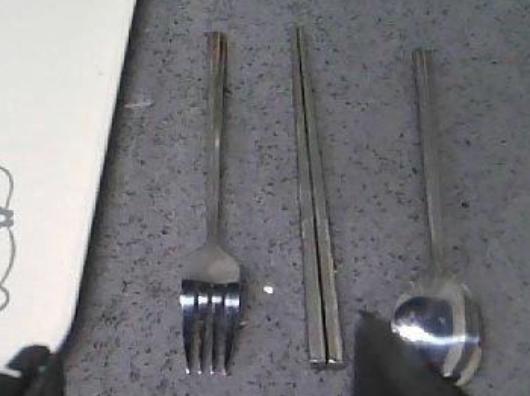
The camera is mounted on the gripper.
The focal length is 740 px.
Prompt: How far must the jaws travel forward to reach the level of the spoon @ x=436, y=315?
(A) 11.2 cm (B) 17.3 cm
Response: (B)

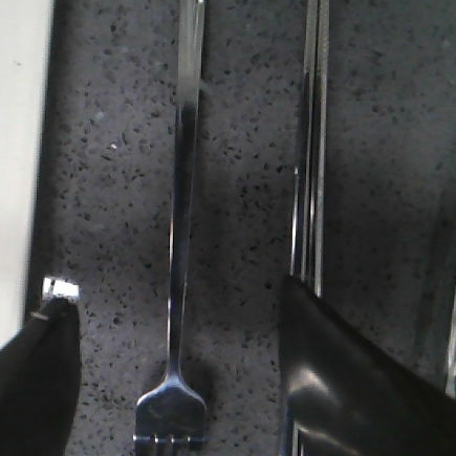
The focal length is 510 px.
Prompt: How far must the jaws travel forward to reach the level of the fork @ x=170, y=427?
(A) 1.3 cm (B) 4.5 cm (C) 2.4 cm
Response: (B)

